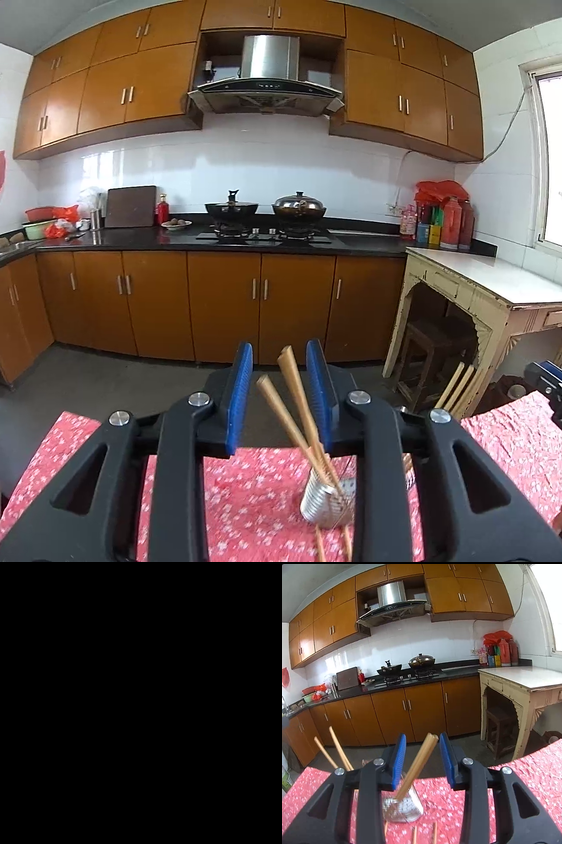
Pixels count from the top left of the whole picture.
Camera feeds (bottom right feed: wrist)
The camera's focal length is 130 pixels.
<question>Give me the direct distance from pixel (528, 675) to the worn cream side table at (530, 684). (in meters) Roughly is fine. Answer in JSON.</question>
<answer>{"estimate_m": 0.3}</answer>
<question>Which one is closer to the lens, pixel (374, 808) or the worn cream side table at (530, 684), in this image? Answer in JSON.</question>
<answer>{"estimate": "pixel (374, 808)"}</answer>
<question>Tell me if pixel (417, 729) is nearer to the camera than 0.7 m. Answer in JSON.</question>
<answer>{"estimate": false}</answer>
<question>For this image, determine the depth of pixel (528, 675). (in meters) Roughly is fine. Answer in JSON.</question>
<answer>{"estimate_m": 0.7}</answer>
